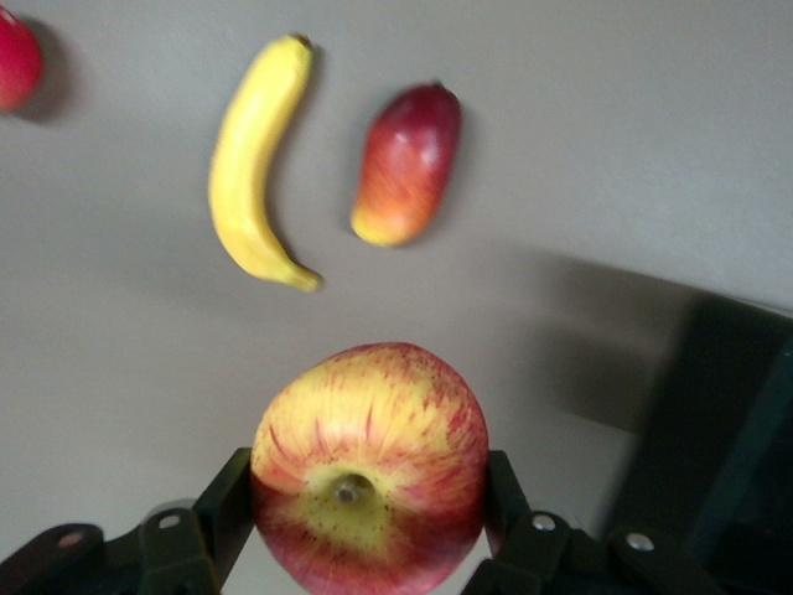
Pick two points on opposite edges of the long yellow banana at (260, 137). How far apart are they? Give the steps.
Physical span ~ 16.6 cm
Opposite edges: (257, 55), (266, 278)
Span in the image = sqrt((266 - 257)**2 + (278 - 55)**2) = 223 px
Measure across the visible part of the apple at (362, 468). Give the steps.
Physical span ~ 6.4 cm
Opposite edges: (252, 468), (485, 468)
Span in the image = 485 - 252 = 233 px
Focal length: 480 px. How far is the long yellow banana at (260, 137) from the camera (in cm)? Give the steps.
Depth = focal length * physical span / span in the image = 480 * 16.6 / 223 = 35.7 cm
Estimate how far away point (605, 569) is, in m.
0.102
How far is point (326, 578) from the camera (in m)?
0.124
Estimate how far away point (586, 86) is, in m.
0.357
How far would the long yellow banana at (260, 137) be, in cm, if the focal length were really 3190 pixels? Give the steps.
Depth = focal length * physical span / span in the image = 3190 * 16.6 / 223 = 237.5 cm
